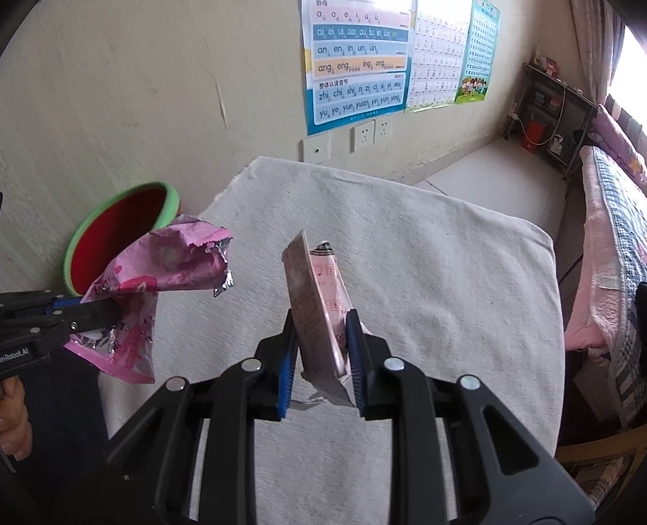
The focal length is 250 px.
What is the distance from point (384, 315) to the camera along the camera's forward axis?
0.247 metres

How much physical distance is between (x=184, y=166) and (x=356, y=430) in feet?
1.718

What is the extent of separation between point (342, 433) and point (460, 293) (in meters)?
0.194

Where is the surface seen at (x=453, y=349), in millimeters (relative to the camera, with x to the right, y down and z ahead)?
(131, 89, 221)

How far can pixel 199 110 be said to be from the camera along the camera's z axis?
36.9 centimetres

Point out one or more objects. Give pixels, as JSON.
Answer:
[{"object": "flattened pink carton", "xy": [316, 300]}, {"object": "bed", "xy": [612, 250]}]

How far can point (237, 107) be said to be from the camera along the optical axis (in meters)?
0.414

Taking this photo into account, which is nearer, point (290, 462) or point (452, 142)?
point (290, 462)

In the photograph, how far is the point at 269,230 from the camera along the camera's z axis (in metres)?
0.314

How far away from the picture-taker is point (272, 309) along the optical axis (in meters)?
0.252

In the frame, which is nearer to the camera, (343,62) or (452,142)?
(343,62)

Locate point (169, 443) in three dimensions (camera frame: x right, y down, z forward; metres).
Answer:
(-0.039, 0.047, 0.042)

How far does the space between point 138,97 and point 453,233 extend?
55.0 centimetres

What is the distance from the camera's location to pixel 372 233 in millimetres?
310

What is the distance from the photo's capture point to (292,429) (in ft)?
0.604

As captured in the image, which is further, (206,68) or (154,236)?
(206,68)

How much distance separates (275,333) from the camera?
0.237m

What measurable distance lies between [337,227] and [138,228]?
0.399m
